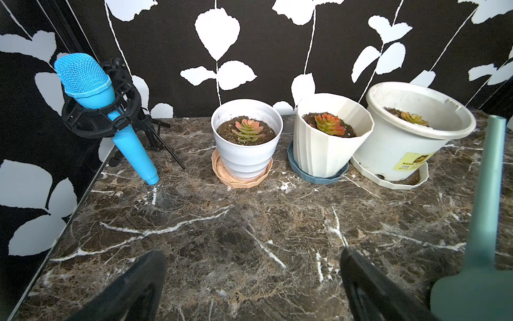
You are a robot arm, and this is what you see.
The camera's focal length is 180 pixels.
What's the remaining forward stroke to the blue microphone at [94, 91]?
16.8 centimeters
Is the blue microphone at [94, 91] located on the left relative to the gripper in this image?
Yes
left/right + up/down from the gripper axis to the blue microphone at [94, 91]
Left 19.3 centimeters, then up 5.4 centimeters
